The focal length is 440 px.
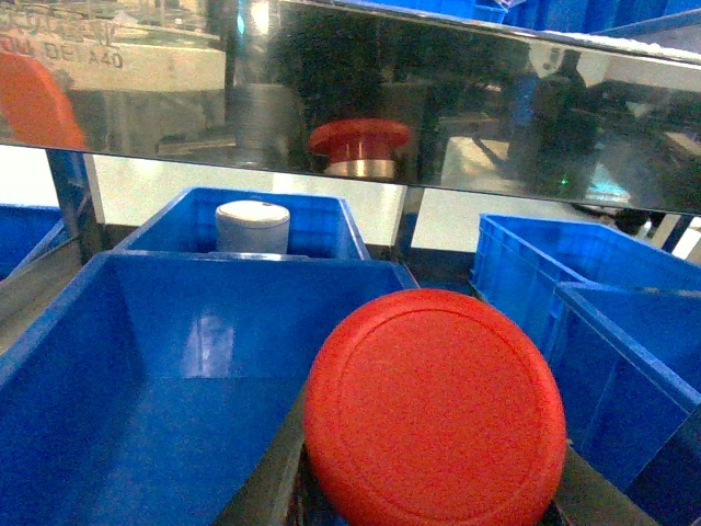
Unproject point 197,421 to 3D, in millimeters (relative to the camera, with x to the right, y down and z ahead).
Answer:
(-187, 172, 507)

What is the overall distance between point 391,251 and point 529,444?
0.94 meters

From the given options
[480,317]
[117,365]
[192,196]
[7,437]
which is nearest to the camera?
[480,317]

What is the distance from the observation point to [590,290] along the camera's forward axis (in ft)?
1.92

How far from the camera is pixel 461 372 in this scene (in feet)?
0.21

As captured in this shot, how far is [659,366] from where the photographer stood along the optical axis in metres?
0.42

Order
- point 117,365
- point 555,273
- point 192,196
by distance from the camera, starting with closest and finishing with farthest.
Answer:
point 117,365 < point 555,273 < point 192,196

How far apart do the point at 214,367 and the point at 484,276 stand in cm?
63.0

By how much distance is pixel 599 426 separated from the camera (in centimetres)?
50.5

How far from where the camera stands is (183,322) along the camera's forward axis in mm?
541

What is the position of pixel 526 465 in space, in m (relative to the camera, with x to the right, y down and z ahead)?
(0.023, 0.026, 0.060)

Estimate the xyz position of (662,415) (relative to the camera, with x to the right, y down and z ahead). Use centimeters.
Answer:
(28.9, 13.7, 41.8)

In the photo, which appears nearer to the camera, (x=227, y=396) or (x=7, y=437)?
(x=7, y=437)

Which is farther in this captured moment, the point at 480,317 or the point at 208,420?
the point at 208,420

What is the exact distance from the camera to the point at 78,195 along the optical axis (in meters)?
0.85

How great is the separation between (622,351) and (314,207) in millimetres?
663

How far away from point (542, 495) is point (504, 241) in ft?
2.87

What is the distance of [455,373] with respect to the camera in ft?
0.21

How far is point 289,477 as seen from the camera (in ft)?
0.20

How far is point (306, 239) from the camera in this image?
3.209ft

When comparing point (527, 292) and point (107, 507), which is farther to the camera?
point (527, 292)

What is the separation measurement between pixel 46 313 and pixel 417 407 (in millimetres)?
417

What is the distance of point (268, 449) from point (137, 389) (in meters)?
0.55
